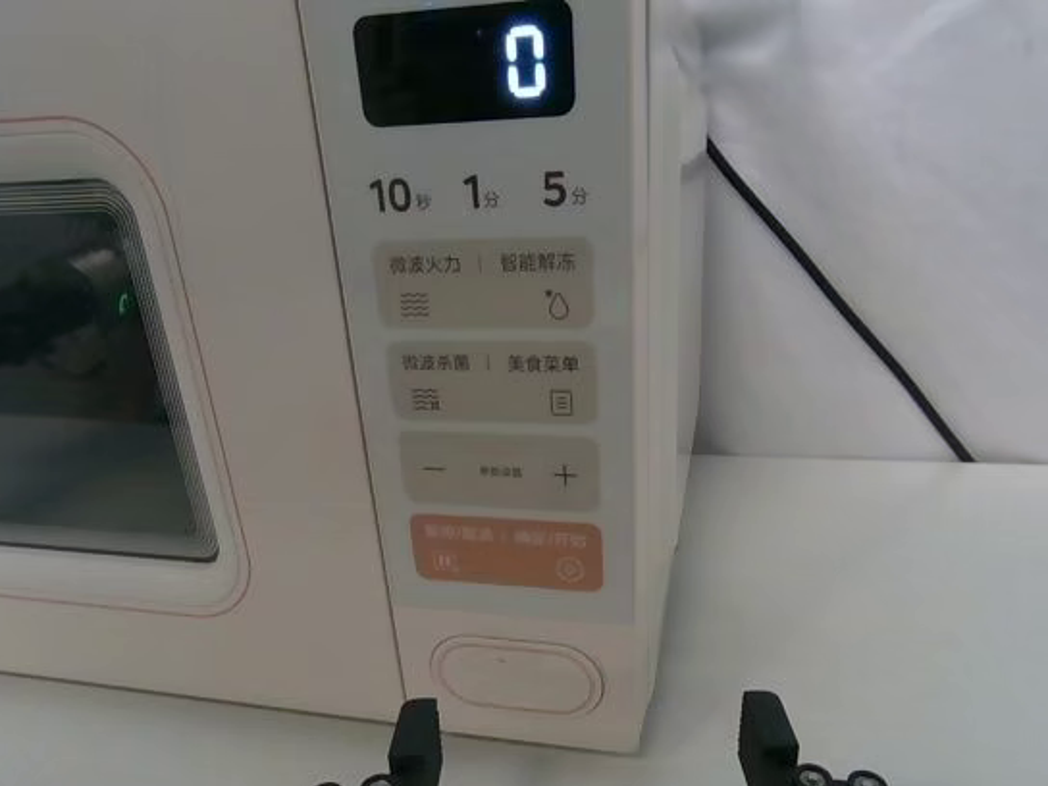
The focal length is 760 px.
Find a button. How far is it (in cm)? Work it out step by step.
Location: (484, 673)
Opposite edges: (431, 666), (602, 685)
Size in pixels = √((602 − 431)² + (685 − 666)²) = 172 px
Actual size ≈ 5.7 cm
Depth = focal length × actual size / size in pixels = 760 × 5.7 / 172 = 25.2 cm
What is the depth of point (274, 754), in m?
0.279
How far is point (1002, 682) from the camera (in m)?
0.295
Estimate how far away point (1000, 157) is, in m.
0.407
